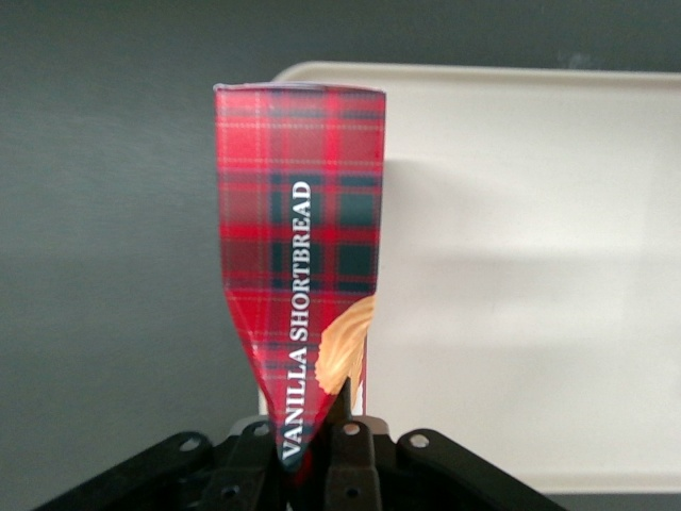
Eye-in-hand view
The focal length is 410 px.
the red cookie box located at x=303, y=245 camera distance: 4 inches
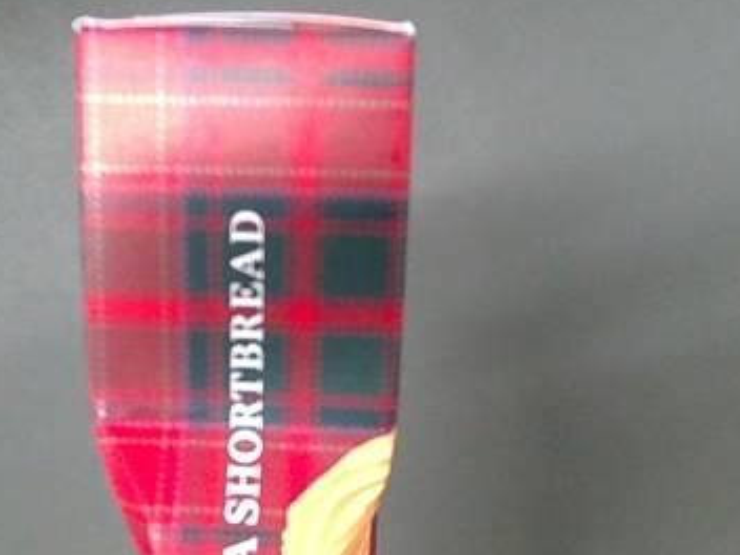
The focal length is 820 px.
the box located at x=249, y=396 camera distance: 4 inches
